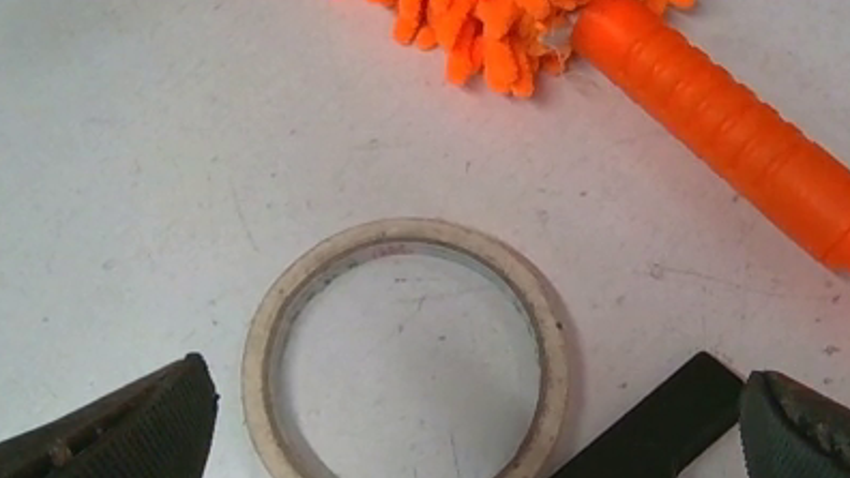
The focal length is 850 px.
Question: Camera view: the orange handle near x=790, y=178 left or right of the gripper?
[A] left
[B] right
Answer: B

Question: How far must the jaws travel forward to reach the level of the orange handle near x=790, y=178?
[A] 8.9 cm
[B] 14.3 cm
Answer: A

